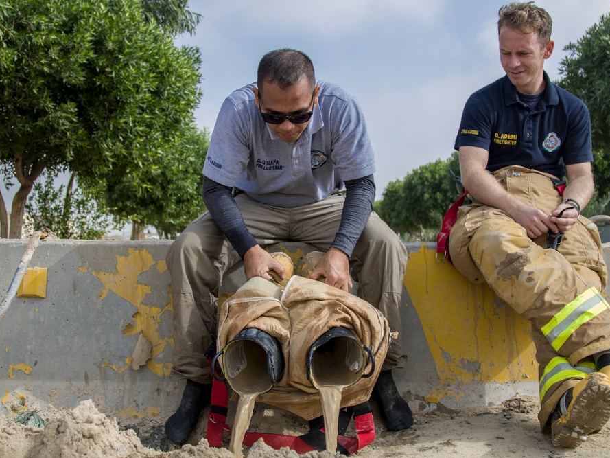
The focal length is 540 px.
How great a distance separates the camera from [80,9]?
1076 cm

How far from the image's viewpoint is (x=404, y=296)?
10.4 feet

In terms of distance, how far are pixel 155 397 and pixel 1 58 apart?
869 cm

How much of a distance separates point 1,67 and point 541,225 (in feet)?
32.6

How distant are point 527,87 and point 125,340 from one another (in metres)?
2.79

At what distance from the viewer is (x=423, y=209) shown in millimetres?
41949

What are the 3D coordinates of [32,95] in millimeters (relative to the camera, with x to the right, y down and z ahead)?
(-5227, -2568, 10449)

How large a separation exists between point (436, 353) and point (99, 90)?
10.5m

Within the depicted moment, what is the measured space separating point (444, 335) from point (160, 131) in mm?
11264

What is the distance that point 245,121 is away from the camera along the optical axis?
3027mm

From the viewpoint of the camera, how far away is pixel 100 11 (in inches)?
433

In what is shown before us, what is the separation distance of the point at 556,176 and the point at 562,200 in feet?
0.90

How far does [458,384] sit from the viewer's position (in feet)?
10.1

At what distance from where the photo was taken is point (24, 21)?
9971mm

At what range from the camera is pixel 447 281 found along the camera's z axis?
10.4 ft

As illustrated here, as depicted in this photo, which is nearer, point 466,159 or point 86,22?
point 466,159

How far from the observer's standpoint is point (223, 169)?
2.99 meters

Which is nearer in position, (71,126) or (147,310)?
(147,310)

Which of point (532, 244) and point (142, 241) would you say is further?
point (142, 241)

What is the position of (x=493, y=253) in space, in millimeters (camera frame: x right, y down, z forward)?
(911, 116, 2594)

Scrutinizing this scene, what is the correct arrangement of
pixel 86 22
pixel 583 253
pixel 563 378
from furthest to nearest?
1. pixel 86 22
2. pixel 583 253
3. pixel 563 378

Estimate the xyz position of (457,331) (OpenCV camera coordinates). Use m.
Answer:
(0.89, 0.60, 3.14)

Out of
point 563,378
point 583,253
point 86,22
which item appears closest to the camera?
point 563,378
